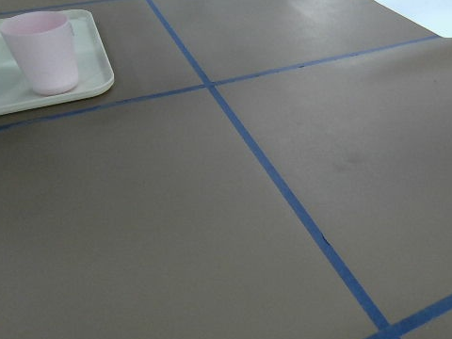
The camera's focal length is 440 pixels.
In image terms, the vertical direction the tray near (9, 92) must move to reach the pale pink cup is up.
The direction the tray near (9, 92) must move sideways to be horizontally centred in the image is right.
